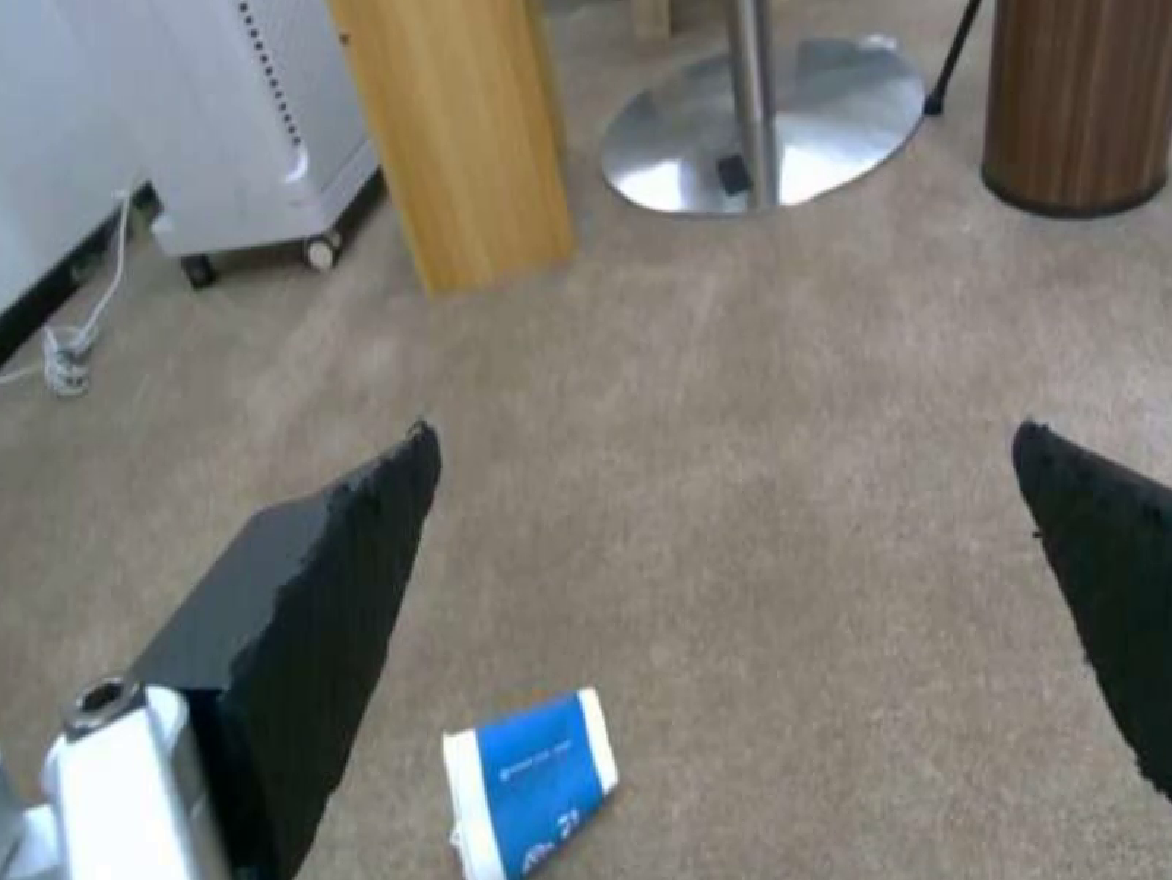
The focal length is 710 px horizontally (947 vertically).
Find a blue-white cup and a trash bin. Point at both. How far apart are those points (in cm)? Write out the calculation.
Blue-white cup: pixel (534, 772), depth: about 48.6 cm
Trash bin: pixel (1098, 5), depth: about 74.9 cm
Difference across the image: about 76.1 cm
Depth difference = 74.9 - 48.6 = 26.3 cm
Total distance = sqrt(difference across the image^2 + depth difference^2) = sqrt(76.1^2 + 26.3^2) = 80.5 cm
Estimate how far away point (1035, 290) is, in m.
0.78
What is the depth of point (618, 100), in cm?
137.8
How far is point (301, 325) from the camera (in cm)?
106.6
